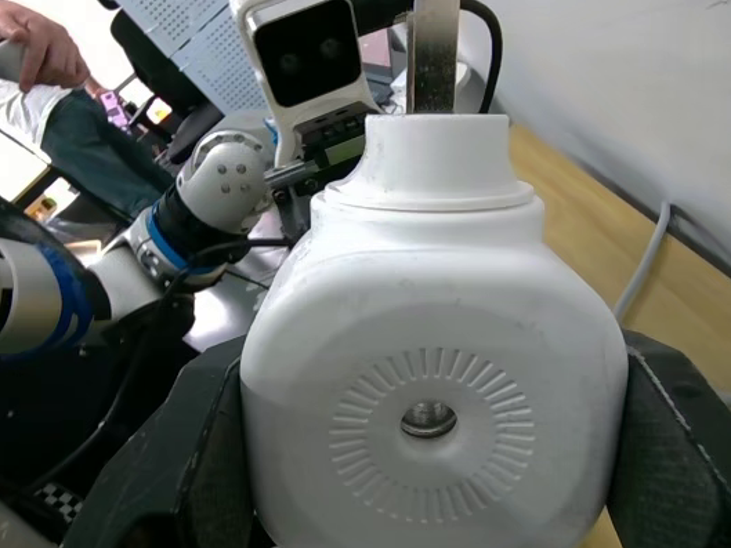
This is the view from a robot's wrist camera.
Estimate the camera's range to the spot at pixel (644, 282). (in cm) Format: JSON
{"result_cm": 37.4}

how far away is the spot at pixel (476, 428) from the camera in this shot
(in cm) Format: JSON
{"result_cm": 7.9}

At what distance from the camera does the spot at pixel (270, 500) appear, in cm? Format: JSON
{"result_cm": 8.2}

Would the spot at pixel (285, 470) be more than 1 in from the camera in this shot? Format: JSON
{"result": true}

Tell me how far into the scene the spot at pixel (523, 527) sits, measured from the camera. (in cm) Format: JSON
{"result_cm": 8.2}

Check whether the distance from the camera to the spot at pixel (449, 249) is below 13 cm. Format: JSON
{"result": true}

